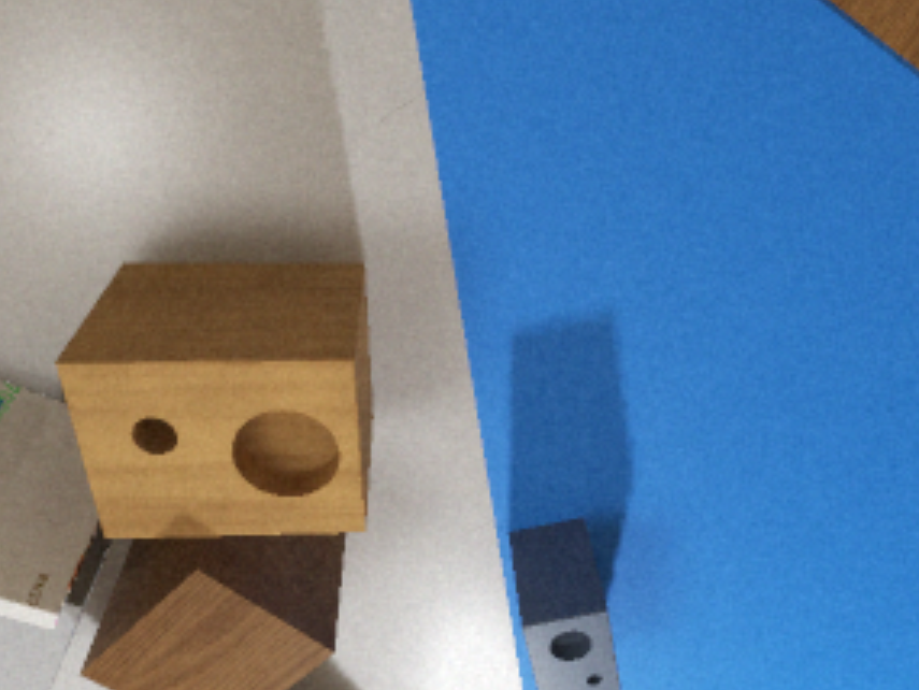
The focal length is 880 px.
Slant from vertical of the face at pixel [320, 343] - 1°
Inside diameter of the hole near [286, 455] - 3.2 cm
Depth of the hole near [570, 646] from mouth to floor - 0.8 cm
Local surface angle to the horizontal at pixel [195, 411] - 0°
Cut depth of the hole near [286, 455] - 1.3 cm
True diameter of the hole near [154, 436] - 1.3 cm
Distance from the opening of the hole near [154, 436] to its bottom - 1.5 cm
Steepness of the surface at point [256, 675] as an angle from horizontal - 0°
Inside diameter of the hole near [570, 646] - 1.7 cm
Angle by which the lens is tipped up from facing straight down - 28°
